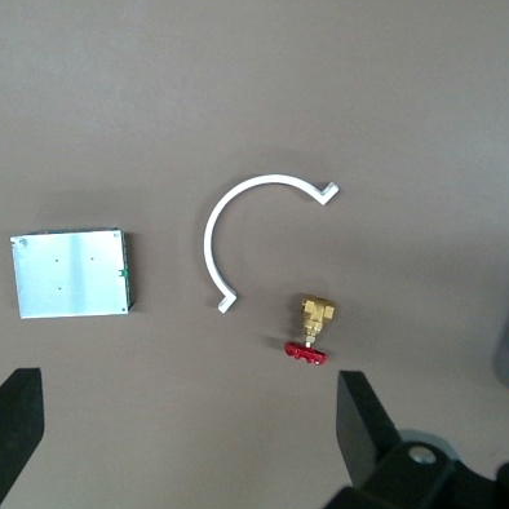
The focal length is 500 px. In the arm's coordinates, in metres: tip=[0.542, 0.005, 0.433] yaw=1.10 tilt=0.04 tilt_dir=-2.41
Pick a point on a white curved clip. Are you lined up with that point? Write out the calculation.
White curved clip: pixel (211, 237)
Going straight down, the gripper lands at: (227, 233)
Error right in the image ≈ -0.019 m
Error up in the image ≈ -0.005 m
Image right, in the arm's axes = (cos(yaw), sin(yaw)) = (cos(1.10), sin(1.10)) = (0.454, 0.891)
Image up, in the arm's axes = (-sin(yaw), cos(yaw)) = (-0.891, 0.454)
Move = error right × image right + error up × image up = -0.019 × (0.454, 0.891) + (-0.005) × (-0.891, 0.454) = (-0.004, -0.019) m
Goal = tip + move = (0.542, 0.005) + (-0.004, -0.019) = (0.538, -0.014) m
Distance to move = √((-0.004)² + (-0.019)²) = 0.019 m
Lined up (within 0.02 m)? 0.019 < 0.02, so yes
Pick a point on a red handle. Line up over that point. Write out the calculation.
Red handle: pixel (305, 353)
Going straight down, the gripper lands at: (227, 233)
Error right in the image ≈ 0.089 m
Error up in the image ≈ -0.137 m
Image right, in the arm's axes = (cos(yaw), sin(yaw)) = (cos(1.10), sin(1.10)) = (0.454, 0.891)
Image up, in the arm's axes = (-sin(yaw), cos(yaw)) = (-0.891, 0.454)
Move = error right × image right + error up × image up = 0.089 × (0.454, 0.891) + (-0.137) × (-0.891, 0.454) = (0.162, 0.017) m
Goal = tip + move = (0.542, 0.005) + (0.162, 0.017) = (0.704, 0.022) m
Distance to move = √(0.162² + 0.017²) = 0.163 m
Lined up already (within 0.02 m)? 0.163 ≥ 0.02, so no
